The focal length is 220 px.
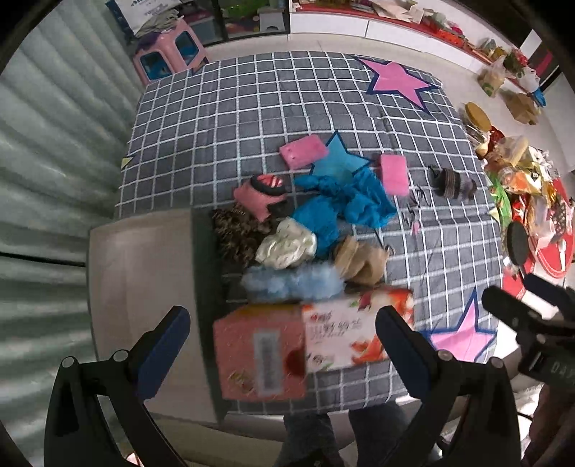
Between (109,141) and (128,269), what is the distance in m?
1.001

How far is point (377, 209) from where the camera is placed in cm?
29.2

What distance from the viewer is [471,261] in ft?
1.013

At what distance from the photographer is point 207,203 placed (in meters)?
0.343

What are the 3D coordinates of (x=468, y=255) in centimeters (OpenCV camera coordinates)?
(35.5, 2.1, 31.1)

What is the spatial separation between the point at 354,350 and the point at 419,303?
15.6 cm

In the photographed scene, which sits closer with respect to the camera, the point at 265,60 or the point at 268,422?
the point at 265,60

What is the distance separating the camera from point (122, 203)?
0.351m

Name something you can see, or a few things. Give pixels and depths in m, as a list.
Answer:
- cream cloth (288, 246): 0.272 m

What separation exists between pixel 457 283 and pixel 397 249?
15.2 cm

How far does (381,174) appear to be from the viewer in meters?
0.325

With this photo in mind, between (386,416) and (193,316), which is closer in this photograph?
(193,316)

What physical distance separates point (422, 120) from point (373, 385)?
0.521 metres

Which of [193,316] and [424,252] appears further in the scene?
[424,252]

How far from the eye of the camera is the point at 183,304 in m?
0.225

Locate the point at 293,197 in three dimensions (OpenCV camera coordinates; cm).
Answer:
(1.7, -7.4, 34.0)

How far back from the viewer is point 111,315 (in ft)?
0.801

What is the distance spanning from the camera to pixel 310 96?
367 mm
